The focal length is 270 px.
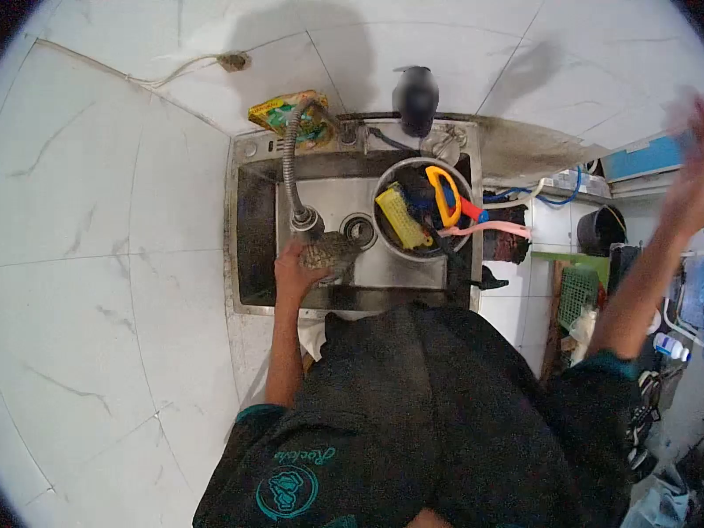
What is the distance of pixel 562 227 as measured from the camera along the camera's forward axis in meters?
1.136

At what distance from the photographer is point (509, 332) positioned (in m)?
1.255

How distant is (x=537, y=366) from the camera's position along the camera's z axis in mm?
1165

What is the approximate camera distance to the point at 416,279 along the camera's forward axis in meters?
0.802

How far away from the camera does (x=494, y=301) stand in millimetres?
1287

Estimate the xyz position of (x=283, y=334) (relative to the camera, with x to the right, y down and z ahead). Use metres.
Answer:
(-0.121, 0.123, 0.452)

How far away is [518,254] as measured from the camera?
1196mm

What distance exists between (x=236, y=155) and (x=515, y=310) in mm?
1430

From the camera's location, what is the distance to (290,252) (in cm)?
50.6

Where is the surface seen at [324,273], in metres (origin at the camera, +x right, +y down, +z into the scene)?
(-0.054, 0.019, 0.536)

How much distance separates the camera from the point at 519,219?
1.175 meters

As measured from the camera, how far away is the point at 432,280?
2.553 feet

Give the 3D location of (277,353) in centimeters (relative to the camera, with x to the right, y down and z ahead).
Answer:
(-12.9, 15.4, 43.6)

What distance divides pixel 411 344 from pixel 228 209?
53.2 centimetres

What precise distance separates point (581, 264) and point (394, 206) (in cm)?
105.4

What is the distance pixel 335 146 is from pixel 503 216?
3.269 ft

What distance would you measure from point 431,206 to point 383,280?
38.0 centimetres

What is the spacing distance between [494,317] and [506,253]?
34.9cm
